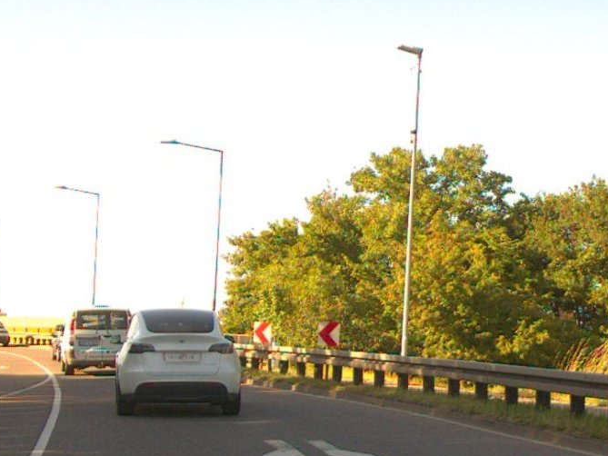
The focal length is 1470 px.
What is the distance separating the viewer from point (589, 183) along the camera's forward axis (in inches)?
2300

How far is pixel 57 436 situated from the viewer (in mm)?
19125

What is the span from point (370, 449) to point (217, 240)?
45544 millimetres

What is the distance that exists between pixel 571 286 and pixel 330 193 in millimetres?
10688

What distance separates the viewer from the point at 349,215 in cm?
6015

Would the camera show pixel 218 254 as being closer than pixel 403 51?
No

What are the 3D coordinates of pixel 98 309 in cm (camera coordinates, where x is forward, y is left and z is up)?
(3983, 550, -210)

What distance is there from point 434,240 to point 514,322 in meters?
3.87

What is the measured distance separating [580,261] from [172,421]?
37.2 metres

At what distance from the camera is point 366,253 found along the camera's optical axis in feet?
193

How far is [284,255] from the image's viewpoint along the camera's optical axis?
61199 millimetres

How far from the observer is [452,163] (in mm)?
61877

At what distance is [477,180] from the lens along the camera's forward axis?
62.4 m

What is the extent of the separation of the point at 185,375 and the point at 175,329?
771 millimetres

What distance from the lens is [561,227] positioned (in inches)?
2354

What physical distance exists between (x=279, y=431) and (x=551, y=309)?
128 feet

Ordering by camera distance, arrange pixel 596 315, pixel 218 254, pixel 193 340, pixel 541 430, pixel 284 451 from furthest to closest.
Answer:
pixel 596 315, pixel 218 254, pixel 193 340, pixel 541 430, pixel 284 451

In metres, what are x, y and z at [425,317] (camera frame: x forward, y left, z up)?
(46.82, -3.91, -2.74)

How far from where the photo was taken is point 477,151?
208 ft

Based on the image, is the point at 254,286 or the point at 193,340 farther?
the point at 254,286

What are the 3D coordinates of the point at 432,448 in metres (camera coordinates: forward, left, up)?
(17.84, -1.57, -2.57)

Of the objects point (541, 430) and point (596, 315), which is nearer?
point (541, 430)

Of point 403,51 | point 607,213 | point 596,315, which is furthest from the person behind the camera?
point 596,315
